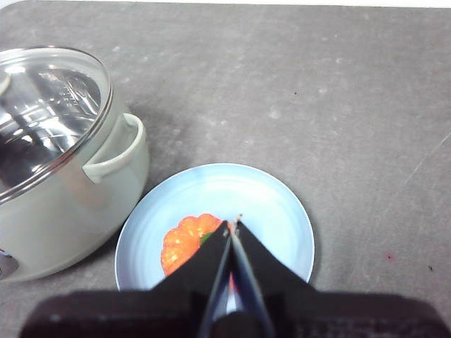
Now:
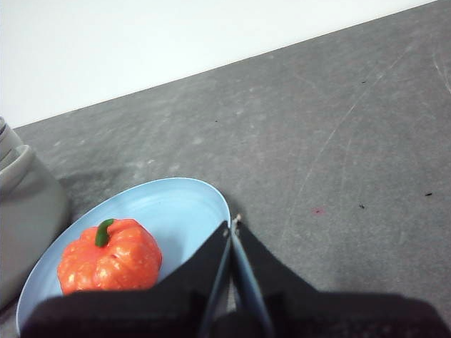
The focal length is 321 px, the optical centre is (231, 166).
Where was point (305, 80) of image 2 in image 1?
[400, 73]
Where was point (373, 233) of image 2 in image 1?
[434, 300]
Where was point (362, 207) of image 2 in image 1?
[430, 268]
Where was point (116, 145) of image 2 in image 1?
[184, 81]
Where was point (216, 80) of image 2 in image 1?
[298, 27]
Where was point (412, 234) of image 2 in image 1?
out of view
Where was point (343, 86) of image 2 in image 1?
[441, 103]
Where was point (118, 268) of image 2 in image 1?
hidden
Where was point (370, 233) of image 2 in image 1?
[431, 299]
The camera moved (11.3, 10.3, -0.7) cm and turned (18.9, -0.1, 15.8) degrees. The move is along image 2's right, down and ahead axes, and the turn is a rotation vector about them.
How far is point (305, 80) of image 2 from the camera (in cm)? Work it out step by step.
Match in image 1: (400, 73)
Lens distortion: small
Corrected for the turn = (400, 73) rotated by (-18.9, 0.1, -15.8) degrees = (375, 140)
Parallax in x = 375 - 305 = 70 px
Pixels from centre = 375 - 231 = 144 px
Depth = (focal length × move right - pixels from centre × move ahead) / parallax = (321 × 11.3 - 144 × (-0.7)) / 70 = (3627.3 - (-100.8)) / 70 = 3728.1 / 70 = 53.3 cm
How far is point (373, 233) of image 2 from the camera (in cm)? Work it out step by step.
Match in image 1: (434, 300)
Lens distortion: small
Corrected for the turn = (434, 300) rotated by (-18.9, 0.1, -15.8) degrees = (524, 368)
Parallax in x = 524 - 373 = 151 px
Pixels from centre = 524 - 231 = 293 px
Depth = (focal length × move right - pixels from centre × move ahead) / parallax = (321 × 11.3 - 293 × (-0.7)) / 151 = (3627.3 - (-205.1)) / 151 = 3832.4 / 151 = 25.4 cm
